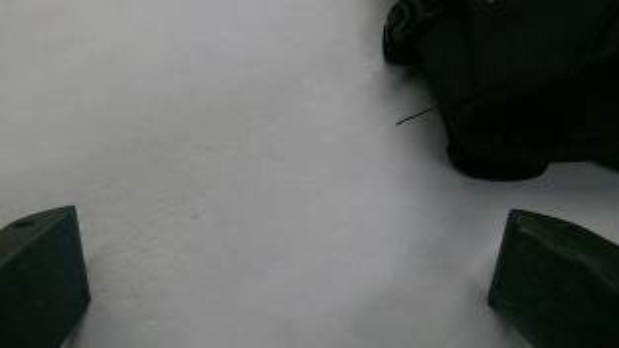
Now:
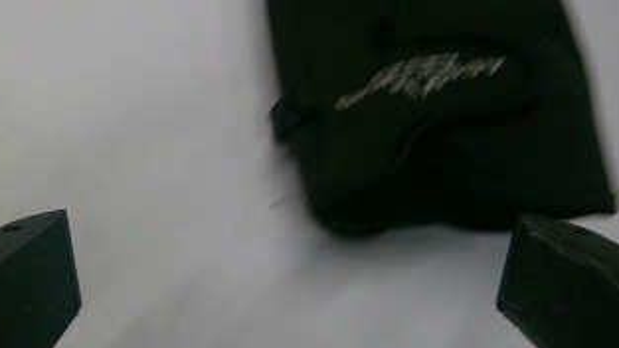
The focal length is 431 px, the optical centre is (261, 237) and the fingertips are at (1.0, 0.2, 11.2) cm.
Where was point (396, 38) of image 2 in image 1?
out of view
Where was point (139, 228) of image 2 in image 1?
[219, 154]
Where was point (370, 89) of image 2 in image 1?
out of view
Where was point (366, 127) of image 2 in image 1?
[539, 17]
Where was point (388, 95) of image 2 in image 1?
out of view
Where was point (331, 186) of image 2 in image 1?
[492, 91]
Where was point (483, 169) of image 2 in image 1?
out of view
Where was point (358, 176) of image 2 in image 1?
[531, 79]
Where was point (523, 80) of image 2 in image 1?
out of view
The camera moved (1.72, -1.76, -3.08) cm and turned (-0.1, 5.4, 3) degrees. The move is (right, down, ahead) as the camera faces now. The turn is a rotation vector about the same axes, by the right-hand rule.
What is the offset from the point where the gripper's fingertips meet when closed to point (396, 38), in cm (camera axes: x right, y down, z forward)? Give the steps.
In image 1: out of view, so can't triangulate
Depth ≈ 13.1 cm
Right of the camera = (x - centre x) × depth / focal length = (396 - 261) × 13.1 / 431 = 4.1 cm
Down from the camera = (y - centre y) × depth / focal length = (38 - 237) × 13.1 / 431 = -6.0 cm
Offset = (right, down, depth) - fingertips = (4.1, -6.0, 13.1) - (1.0, 0.2, 11.2) = (3.1, -6.2, 1.9) cm
If I closed now, would that point be between the fingertips? no
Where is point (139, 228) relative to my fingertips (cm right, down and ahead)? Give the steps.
In image 1: (219, 154)
Lens distortion: small
Corrected for the turn = (219, 154) rotated by (0.1, -5.4, -3) degrees = (173, 155)
Shift in y = 155 - 228 = -73 px
Pixels from centre = 155 - 237 = -82 px
Depth = (focal length × move down - pixels from centre × move ahead) / shift = (431 × (-1.76) - (-82) × (-3.08)) / (-73) = (-758.56 - 252.56) / (-73) = -1011.12 / (-73) = 13.9 cm
Right of the camera = (x - centre x) × depth / focal length = (139 - 261) × 13.9 / 431 = -3.9 cm
Down from the camera = (y - centre y) × depth / focal length = (228 - 237) × 13.9 / 431 = -0.3 cm
Offset = (right, down, depth) - fingertips = (-3.9, -0.3, 13.9) - (1.0, 0.2, 11.2) = (-4.9, -0.5, 2.7) cm
If I closed now, would that point be between the fingertips? no
